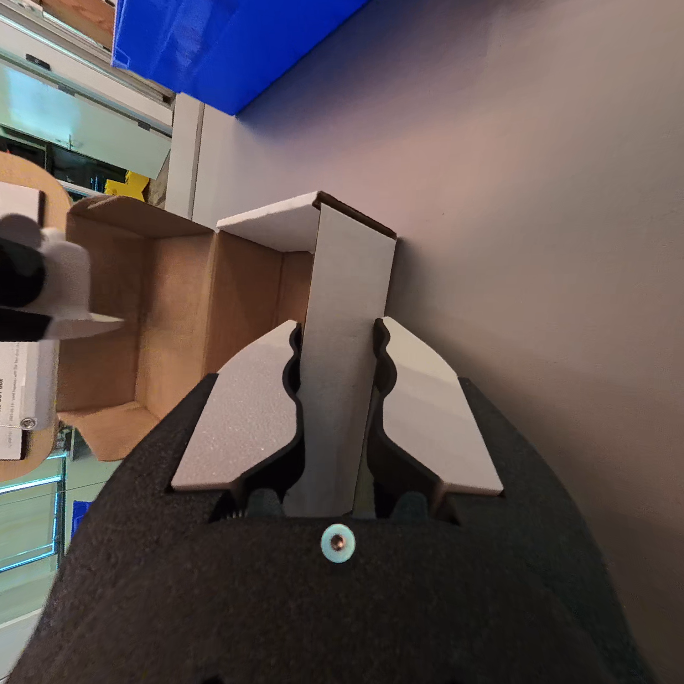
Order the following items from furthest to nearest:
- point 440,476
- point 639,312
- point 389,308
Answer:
point 389,308
point 639,312
point 440,476

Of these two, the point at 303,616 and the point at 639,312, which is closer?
the point at 303,616

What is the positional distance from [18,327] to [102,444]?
3.31 inches

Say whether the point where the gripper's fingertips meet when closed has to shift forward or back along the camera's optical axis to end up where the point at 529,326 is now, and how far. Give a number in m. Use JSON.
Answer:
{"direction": "back", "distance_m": 0.040}

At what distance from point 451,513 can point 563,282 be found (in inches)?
3.36

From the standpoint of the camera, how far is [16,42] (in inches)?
96.89

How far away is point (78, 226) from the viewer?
0.212 meters

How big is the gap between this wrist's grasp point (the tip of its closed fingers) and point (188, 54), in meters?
0.260

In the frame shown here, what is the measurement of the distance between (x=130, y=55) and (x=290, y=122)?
142 millimetres

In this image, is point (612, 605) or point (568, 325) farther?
point (568, 325)

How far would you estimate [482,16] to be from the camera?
122 millimetres

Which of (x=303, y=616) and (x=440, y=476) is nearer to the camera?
(x=303, y=616)

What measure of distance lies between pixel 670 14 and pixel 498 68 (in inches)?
1.92

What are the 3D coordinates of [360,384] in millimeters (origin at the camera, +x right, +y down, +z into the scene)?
(9, 21, 143)

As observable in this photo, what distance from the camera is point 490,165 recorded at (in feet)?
0.383

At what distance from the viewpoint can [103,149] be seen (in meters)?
3.510

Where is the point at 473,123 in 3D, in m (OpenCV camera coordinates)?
(0.056, -0.093, 0.123)

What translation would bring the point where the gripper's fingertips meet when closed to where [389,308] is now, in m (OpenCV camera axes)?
(0.026, -0.009, 0.006)

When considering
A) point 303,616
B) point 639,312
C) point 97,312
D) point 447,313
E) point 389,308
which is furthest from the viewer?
point 97,312

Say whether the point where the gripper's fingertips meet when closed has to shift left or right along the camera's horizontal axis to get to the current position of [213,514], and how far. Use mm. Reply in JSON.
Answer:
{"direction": "left", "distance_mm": 24}

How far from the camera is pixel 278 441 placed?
0.071 metres

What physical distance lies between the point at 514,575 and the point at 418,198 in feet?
0.471

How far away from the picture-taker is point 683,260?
79 millimetres

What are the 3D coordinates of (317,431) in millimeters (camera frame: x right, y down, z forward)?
(-11, 40, 129)

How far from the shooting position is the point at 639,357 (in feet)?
0.275

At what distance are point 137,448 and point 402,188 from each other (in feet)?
0.502

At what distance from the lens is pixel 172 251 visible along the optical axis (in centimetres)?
21.9
